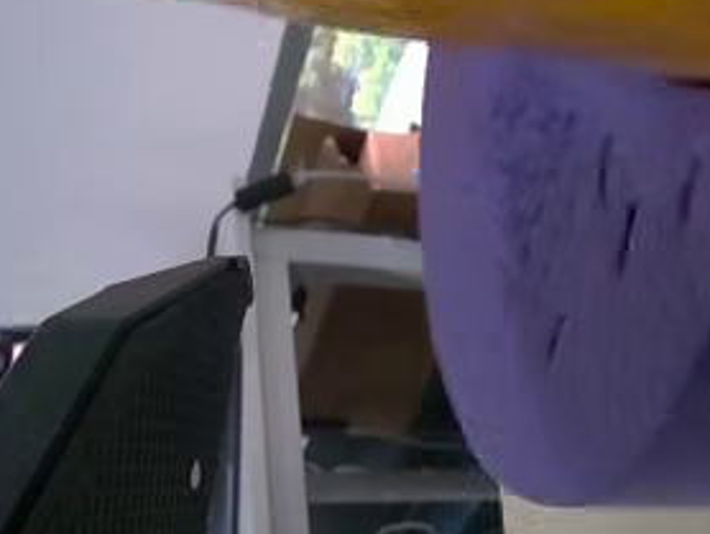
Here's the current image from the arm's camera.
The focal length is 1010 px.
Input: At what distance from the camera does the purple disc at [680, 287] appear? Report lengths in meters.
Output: That's 0.077 meters.
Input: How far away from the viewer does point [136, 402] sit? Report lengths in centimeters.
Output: Estimated at 7.7 centimeters.
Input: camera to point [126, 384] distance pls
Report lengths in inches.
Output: The depth is 3.0 inches.
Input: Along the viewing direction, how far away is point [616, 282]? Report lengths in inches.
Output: Depth: 3.5 inches.
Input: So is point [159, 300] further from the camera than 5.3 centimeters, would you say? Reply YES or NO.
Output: YES
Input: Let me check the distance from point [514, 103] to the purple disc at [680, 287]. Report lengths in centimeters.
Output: Approximately 4.9 centimeters.
